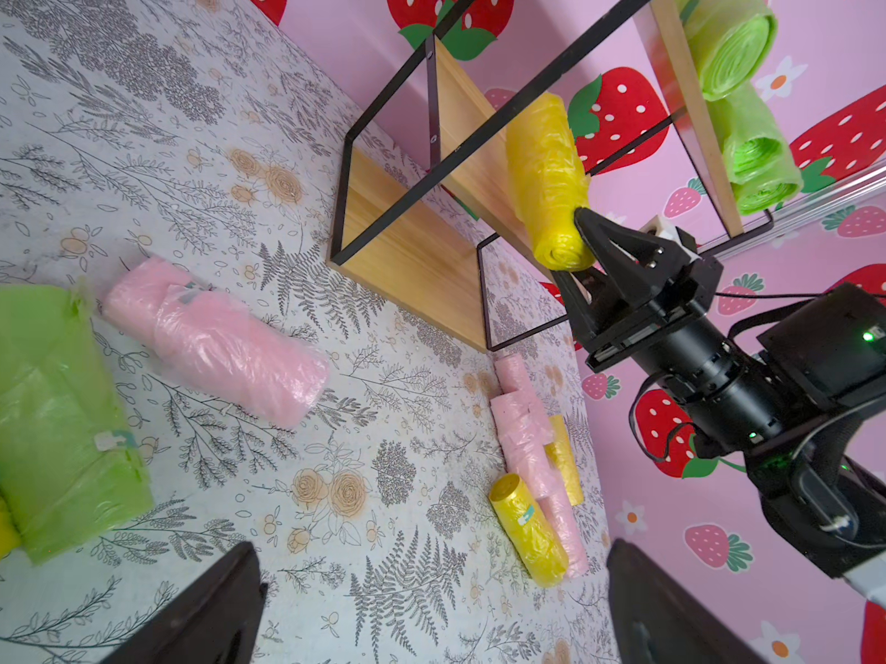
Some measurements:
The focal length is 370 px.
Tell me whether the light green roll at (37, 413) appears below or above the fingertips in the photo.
Above.

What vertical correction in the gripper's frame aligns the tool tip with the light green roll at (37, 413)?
23 millimeters down.

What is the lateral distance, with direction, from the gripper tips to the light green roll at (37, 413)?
200 millimeters to the left.

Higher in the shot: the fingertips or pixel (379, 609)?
The fingertips.

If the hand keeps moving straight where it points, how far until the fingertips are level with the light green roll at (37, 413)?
88 millimeters.

